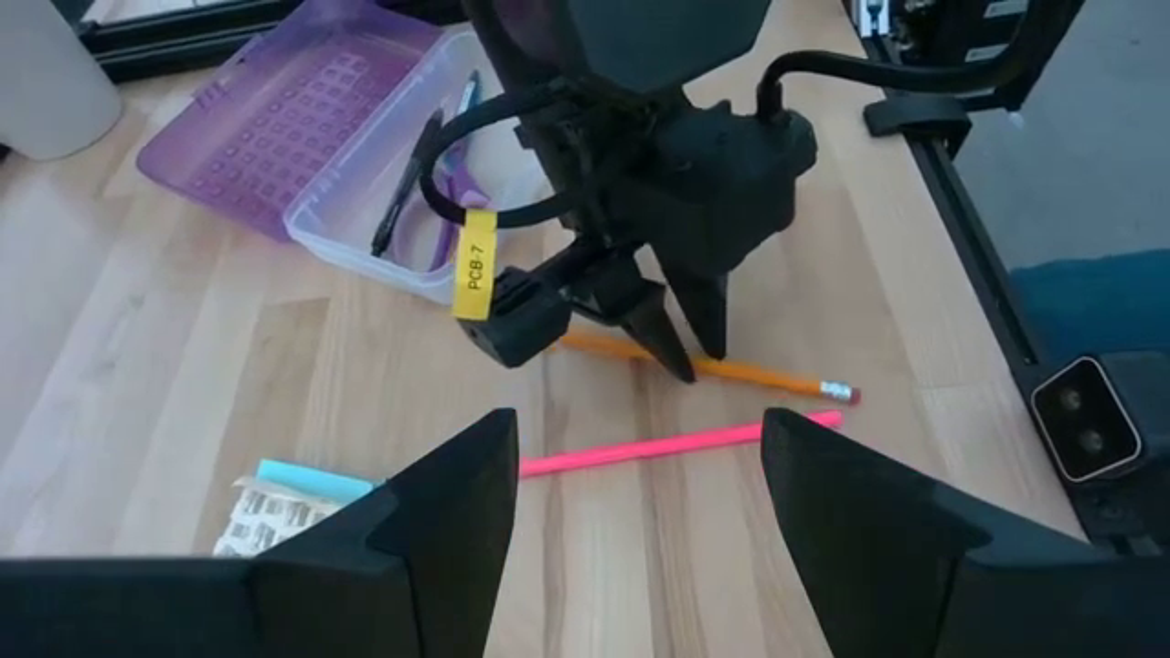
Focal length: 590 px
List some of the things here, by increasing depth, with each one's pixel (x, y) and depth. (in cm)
1. black camera: [1103, 421]; 22.9 cm
2. pink pencil: [589, 457]; 29.3 cm
3. white printed packet: [265, 514]; 29.5 cm
4. light blue eraser: [306, 479]; 30.0 cm
5. black pen: [382, 236]; 38.5 cm
6. purple plastic lid: [275, 116]; 45.6 cm
7. white cup: [55, 99]; 47.8 cm

